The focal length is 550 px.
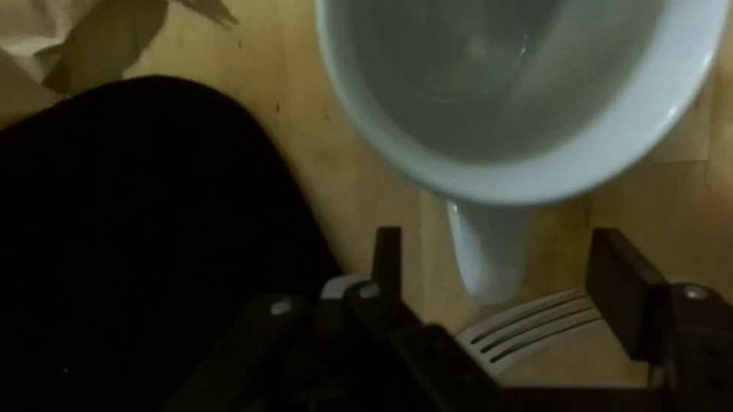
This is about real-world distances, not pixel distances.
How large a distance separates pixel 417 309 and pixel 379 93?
13.0 cm

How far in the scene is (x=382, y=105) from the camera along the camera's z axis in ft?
0.377

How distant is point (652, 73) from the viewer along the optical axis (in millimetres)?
113

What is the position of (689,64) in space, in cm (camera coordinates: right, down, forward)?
(6.4, -2.8, 10.6)

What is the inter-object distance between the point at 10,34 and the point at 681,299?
199 mm

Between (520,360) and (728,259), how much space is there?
98 millimetres

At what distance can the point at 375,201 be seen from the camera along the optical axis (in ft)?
0.701

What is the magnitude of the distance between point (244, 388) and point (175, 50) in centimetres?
14.1

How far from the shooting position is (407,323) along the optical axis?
111mm

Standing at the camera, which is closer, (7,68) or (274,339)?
(274,339)

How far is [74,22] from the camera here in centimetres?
17.5

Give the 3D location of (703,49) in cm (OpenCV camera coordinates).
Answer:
(6.6, -3.1, 10.5)

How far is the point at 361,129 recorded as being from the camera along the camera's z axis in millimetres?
110

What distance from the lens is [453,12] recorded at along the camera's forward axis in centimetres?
19.0

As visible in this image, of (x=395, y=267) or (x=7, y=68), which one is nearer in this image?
(x=395, y=267)

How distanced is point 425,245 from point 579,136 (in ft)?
0.352

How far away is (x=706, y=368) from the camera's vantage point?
88 mm

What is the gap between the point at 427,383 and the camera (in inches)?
3.39

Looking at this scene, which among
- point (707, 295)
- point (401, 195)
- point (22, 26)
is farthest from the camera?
point (401, 195)

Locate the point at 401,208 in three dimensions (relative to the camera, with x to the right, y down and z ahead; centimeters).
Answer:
(1.4, 0.1, 21.5)

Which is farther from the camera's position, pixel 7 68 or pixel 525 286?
pixel 525 286

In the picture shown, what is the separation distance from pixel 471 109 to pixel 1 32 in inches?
5.88

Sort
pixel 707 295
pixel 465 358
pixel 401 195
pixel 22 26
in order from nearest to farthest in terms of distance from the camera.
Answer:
1. pixel 465 358
2. pixel 707 295
3. pixel 22 26
4. pixel 401 195
